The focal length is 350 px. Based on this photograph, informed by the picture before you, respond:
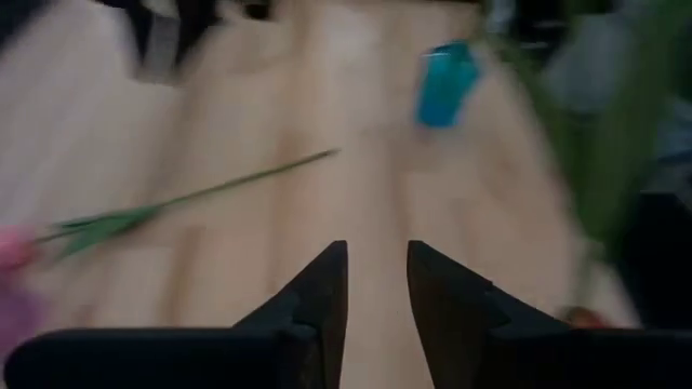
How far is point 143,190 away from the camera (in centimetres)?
36.2

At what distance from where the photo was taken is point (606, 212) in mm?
399

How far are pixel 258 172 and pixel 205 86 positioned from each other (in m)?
0.167

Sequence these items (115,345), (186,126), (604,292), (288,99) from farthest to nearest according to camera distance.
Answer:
(288,99) > (186,126) > (604,292) > (115,345)

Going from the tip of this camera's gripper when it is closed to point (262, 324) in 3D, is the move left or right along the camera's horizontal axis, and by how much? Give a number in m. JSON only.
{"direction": "left", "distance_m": 0.024}

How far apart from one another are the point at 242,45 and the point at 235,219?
1.019 feet

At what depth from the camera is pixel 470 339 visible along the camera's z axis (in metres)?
0.064

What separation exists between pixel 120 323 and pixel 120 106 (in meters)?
0.278

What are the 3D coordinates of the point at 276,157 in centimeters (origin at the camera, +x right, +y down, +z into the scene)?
(-8.3, -4.7, 40.6)

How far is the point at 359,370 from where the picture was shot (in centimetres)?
28.4

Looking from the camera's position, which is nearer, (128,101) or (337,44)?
(128,101)

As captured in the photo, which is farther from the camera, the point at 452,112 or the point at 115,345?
the point at 452,112

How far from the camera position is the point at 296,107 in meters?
0.459

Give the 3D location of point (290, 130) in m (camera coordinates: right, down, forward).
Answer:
(-0.072, -0.084, 0.433)

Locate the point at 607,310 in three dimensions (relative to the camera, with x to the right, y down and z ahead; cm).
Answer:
(25.1, 10.9, 33.5)

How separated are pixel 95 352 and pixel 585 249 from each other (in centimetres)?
44.2

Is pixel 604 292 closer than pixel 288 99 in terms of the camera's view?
Yes

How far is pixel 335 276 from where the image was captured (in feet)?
0.260

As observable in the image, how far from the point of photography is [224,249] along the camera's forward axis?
334mm

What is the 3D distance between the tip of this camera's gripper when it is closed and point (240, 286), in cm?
23.8

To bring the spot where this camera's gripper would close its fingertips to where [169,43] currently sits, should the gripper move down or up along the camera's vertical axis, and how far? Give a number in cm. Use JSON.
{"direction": "up", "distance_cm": 15.2}

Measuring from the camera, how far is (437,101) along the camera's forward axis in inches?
16.89

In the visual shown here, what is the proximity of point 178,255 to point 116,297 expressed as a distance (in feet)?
0.193

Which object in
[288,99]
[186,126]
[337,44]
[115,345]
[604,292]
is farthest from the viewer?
[337,44]

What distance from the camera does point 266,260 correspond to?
33.1 cm

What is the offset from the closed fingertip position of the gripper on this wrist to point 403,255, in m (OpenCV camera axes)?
(0.045, 0.038, 0.239)

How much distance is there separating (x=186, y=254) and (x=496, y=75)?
509mm
